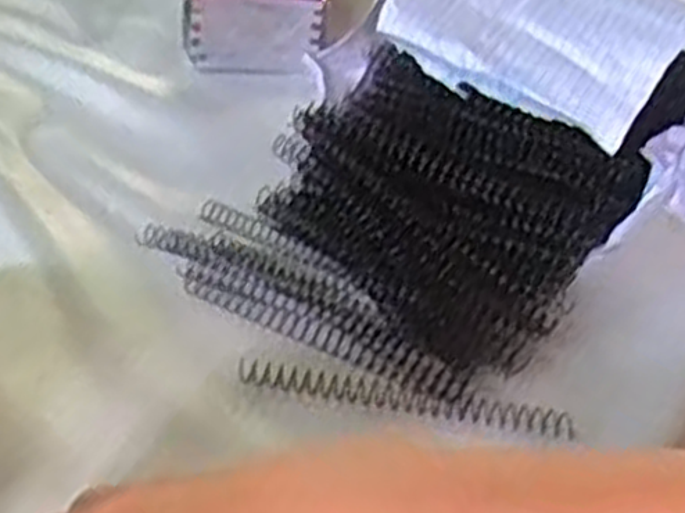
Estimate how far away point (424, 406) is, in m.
0.506
